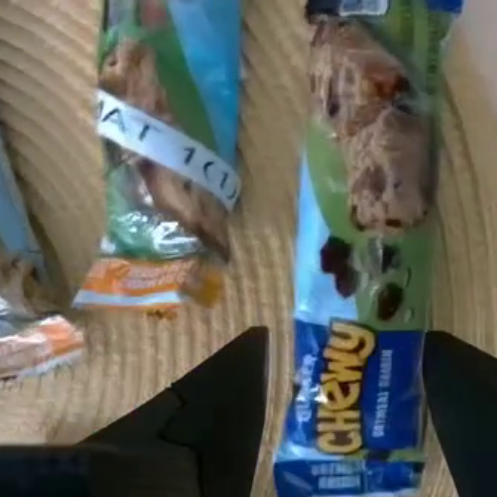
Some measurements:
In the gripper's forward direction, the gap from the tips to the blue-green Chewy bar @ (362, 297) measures 13 mm.
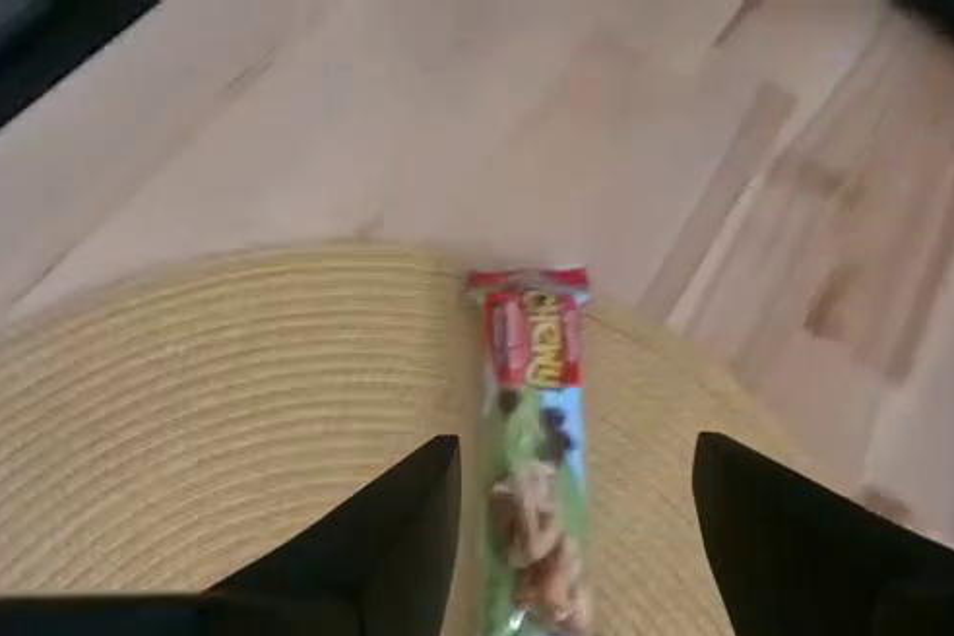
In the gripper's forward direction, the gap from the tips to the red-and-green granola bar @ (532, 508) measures 61 mm.
